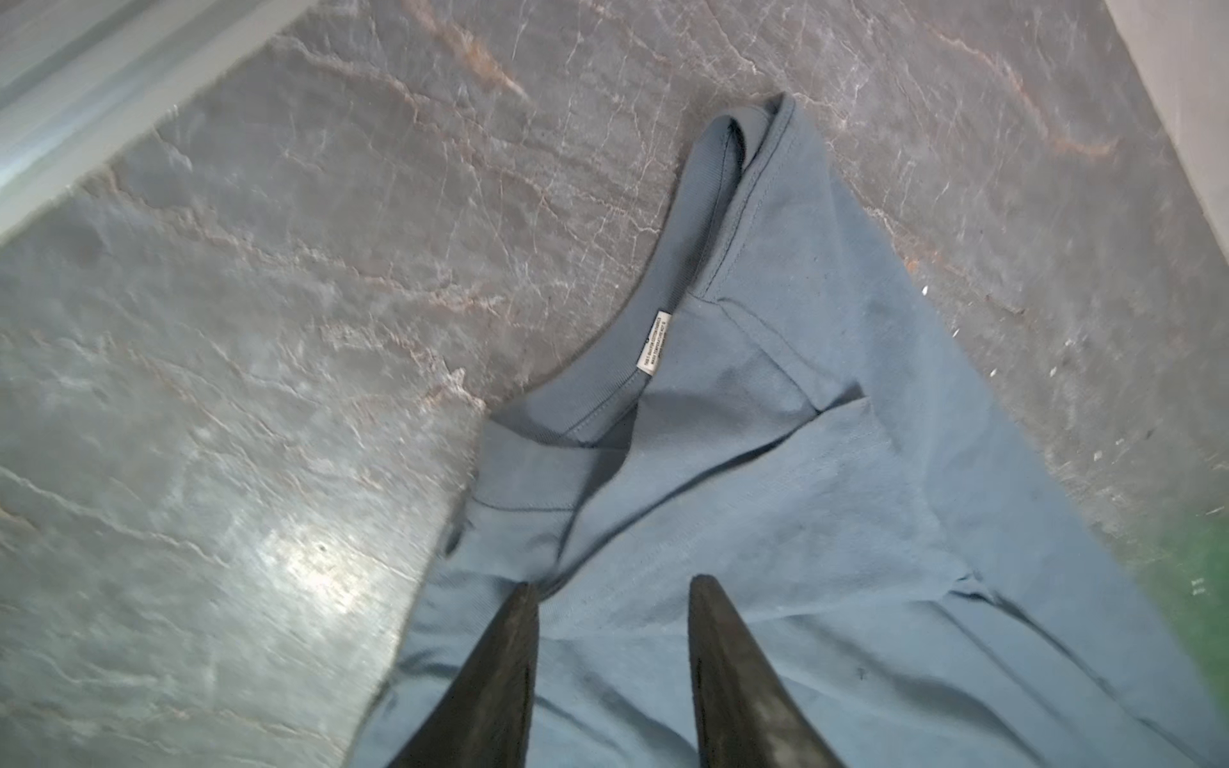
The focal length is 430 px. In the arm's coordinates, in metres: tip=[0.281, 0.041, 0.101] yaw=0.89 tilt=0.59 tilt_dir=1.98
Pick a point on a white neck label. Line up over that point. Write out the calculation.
White neck label: pixel (653, 340)
Where the gripper would land: (543, 508)
Offset right in the image ≈ 0.049 m
Offset up in the image ≈ 0.068 m
Image right, in the arm's axes = (cos(yaw), sin(yaw)) = (cos(0.89), sin(0.89)) = (0.629, 0.777)
Image up, in the arm's axes = (-sin(yaw), cos(yaw)) = (-0.777, 0.629)
Move = offset right × image right + offset up × image up = 0.049 × (0.629, 0.777) + 0.068 × (-0.777, 0.629) = (-0.022, 0.081) m
New position = tip + move = (0.281, 0.041) + (-0.022, 0.081) = (0.259, 0.122) m
Length of the move = √((-0.022)² + 0.081²) = 0.084 m
Lined up before moving (within 0.02 m)? 0.084 ≥ 0.02, so no
